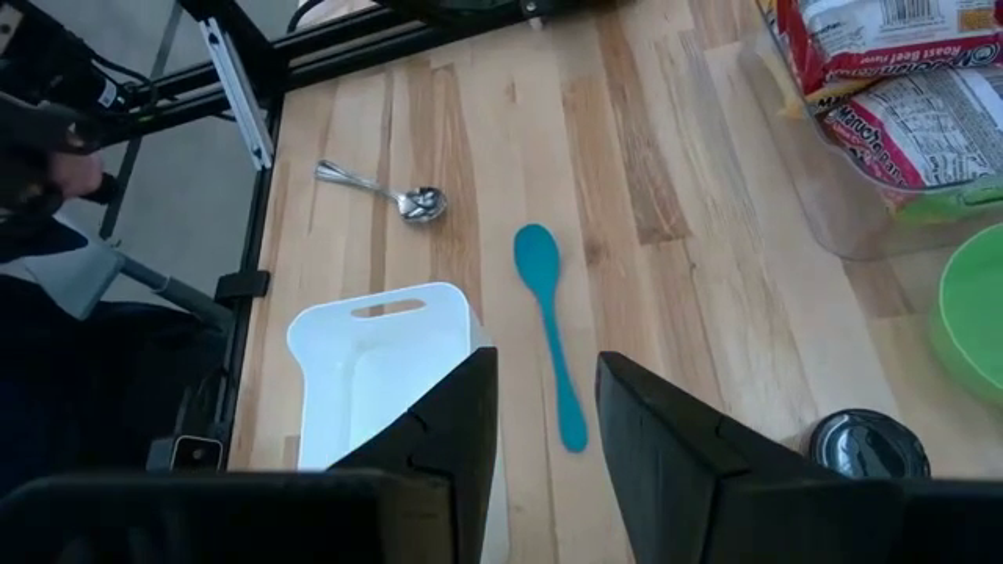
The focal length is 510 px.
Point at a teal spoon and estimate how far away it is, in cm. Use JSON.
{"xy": [538, 256], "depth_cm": 41.3}
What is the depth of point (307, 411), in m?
0.360
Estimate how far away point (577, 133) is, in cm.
46.2
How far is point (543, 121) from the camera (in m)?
0.480
